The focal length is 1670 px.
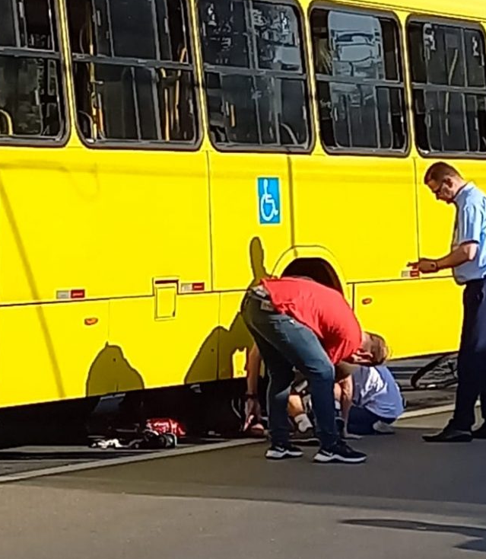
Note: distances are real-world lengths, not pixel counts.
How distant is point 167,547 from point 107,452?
341cm

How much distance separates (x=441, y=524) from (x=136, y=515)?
5.69 feet

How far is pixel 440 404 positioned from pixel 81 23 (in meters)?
5.47

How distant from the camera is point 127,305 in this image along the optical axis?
11.1 metres

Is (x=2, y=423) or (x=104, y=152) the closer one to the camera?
(x=104, y=152)

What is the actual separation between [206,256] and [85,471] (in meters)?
1.79

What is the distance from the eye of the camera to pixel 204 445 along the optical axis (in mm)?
12178

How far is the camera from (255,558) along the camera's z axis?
8286 mm

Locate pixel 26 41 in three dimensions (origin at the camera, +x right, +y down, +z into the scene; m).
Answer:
(-1.37, -1.51, 10.56)

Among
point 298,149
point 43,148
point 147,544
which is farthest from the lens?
point 298,149

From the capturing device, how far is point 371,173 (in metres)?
13.2

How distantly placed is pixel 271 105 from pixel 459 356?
2331 mm

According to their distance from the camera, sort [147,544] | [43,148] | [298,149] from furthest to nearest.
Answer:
[298,149] → [43,148] → [147,544]

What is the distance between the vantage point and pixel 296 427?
12.4 m

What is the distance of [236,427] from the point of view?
42.3 ft

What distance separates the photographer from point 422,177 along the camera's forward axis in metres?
13.7

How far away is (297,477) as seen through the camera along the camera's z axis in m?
10.6

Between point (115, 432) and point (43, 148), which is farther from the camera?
point (115, 432)

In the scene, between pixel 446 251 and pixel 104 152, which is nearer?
pixel 104 152

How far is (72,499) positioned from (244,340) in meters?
2.51

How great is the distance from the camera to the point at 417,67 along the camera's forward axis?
13.8 metres

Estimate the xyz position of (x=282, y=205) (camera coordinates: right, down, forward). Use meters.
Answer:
(0.29, -0.55, 12.40)

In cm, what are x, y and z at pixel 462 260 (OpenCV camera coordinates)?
(154, -14, 1168)
